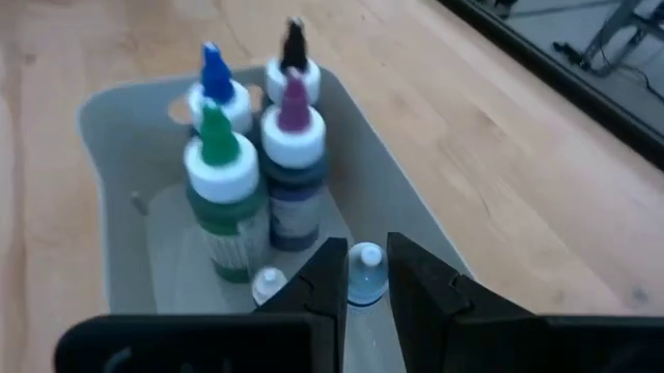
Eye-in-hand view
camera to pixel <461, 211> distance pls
Around 255 mm.

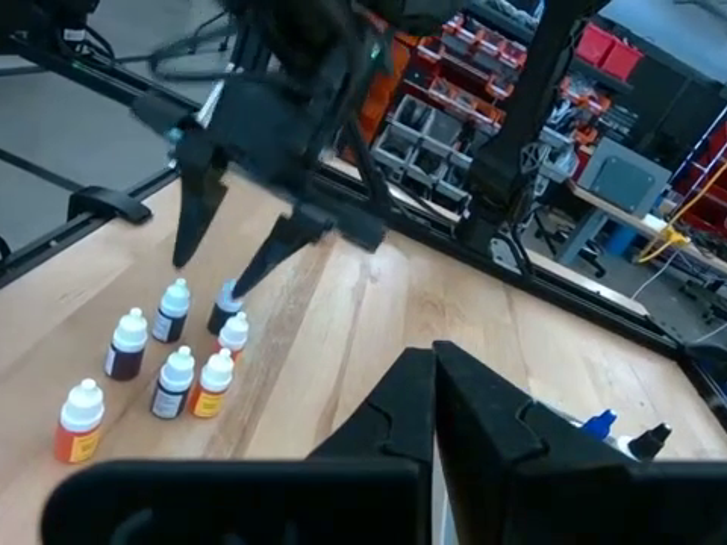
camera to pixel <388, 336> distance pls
Around 455 mm.

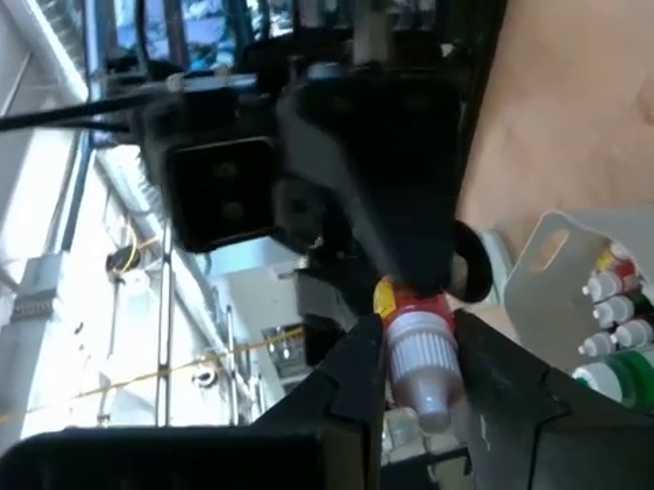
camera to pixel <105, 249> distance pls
Around 3761 mm.

